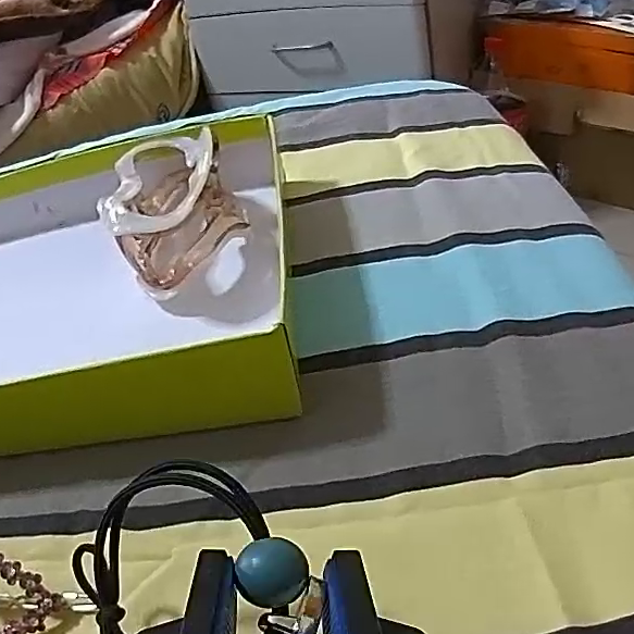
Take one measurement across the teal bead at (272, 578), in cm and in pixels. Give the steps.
Actual size ≈ 1.3 cm
Edge pixels: (266, 539), (277, 607)
Size in the image = √((277 - 266)² + (607 - 539)²) = 69 px
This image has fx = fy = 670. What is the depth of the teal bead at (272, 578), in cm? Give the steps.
Distance = focal length · actual size / size in the image = 670 · 1.3 / 69 = 12.6 cm
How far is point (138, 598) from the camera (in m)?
0.161
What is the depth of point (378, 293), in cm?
22.4
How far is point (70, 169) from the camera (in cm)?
28.5
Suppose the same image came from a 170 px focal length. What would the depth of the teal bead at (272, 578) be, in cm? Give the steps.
Distance = focal length · actual size / size in the image = 170 · 1.3 / 69 = 3.2 cm
